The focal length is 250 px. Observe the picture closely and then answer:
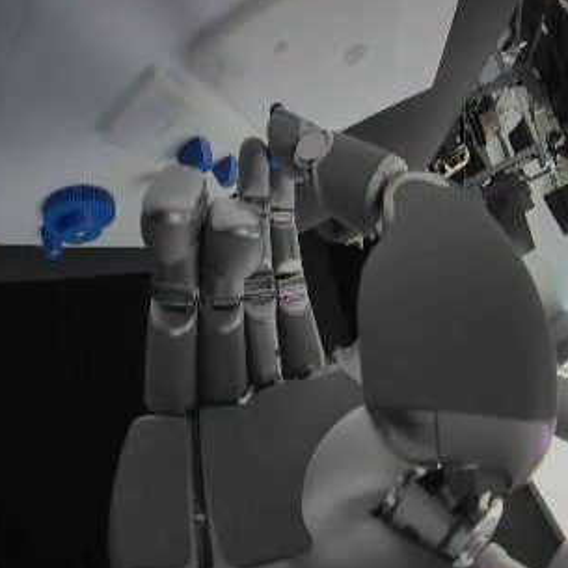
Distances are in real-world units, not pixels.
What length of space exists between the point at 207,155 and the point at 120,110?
62 mm

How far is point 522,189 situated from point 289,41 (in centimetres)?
151.6

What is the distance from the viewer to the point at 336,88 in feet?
0.512

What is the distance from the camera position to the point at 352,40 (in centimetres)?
11.3

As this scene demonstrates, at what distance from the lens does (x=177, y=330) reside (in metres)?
0.082

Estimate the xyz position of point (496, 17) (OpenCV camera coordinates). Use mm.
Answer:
(165, -166, 100)

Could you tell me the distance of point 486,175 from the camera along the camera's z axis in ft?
2.991

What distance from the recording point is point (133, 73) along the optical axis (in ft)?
0.310

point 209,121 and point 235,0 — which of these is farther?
point 209,121

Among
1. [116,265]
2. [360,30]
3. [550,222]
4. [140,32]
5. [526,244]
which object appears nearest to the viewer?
[140,32]

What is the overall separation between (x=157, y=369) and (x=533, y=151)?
1495 mm

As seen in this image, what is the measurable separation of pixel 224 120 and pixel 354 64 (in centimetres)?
9.5

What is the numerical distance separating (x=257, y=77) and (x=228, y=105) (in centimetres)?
2.6

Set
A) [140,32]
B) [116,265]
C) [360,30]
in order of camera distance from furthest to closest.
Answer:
[116,265], [360,30], [140,32]

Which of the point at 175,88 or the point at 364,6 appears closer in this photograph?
the point at 364,6

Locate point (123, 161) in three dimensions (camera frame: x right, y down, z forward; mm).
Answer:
(-117, -64, 152)

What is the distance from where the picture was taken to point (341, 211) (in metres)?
0.083

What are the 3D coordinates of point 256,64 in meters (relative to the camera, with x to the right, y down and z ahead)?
(-0.019, -0.094, 0.114)

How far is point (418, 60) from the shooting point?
144 millimetres

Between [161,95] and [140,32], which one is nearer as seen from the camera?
[140,32]

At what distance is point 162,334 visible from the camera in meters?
0.081

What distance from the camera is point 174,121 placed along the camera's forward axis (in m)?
0.135

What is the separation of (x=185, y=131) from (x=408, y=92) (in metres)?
0.202
